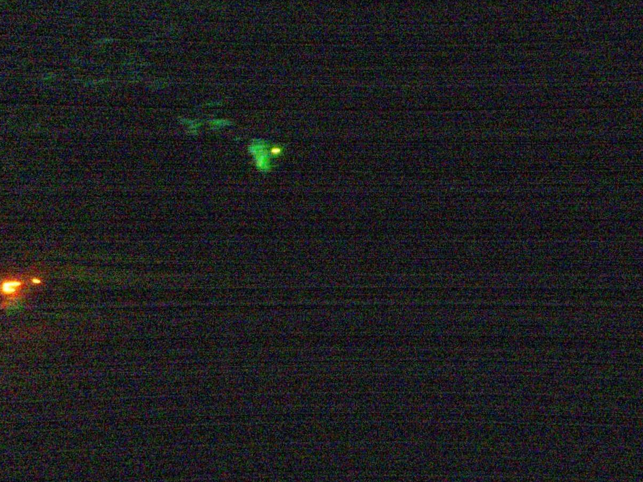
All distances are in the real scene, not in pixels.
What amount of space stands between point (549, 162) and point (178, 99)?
947cm

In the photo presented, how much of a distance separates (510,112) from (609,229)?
280cm

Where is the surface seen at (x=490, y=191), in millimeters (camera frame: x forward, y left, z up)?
(9700, -3255, 920)

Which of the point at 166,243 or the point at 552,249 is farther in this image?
the point at 166,243

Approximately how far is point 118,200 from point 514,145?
13.8m

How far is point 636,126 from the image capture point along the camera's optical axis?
8.52 metres

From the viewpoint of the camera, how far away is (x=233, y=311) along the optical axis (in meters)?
9.38

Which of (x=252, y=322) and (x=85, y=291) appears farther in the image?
(x=85, y=291)

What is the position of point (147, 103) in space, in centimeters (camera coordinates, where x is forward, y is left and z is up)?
(1328, 419, 324)

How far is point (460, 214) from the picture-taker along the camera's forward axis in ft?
34.0

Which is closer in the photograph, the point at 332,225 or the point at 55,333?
the point at 55,333

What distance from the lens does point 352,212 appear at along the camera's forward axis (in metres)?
12.4

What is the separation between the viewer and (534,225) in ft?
31.2

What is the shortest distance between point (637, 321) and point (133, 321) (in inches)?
291

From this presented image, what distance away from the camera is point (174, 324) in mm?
8544

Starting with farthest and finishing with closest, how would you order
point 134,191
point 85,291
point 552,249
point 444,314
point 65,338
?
point 134,191, point 85,291, point 552,249, point 65,338, point 444,314

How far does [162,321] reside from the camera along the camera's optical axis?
29.1 feet

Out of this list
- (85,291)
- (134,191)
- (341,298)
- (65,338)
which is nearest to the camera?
(341,298)

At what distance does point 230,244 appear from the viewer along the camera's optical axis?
50.2ft

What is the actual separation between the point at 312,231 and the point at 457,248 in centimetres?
383

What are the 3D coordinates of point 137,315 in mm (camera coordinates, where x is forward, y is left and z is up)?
(9318, 3054, -1207)

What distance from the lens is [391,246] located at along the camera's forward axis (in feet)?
39.5

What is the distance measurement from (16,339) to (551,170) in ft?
29.3
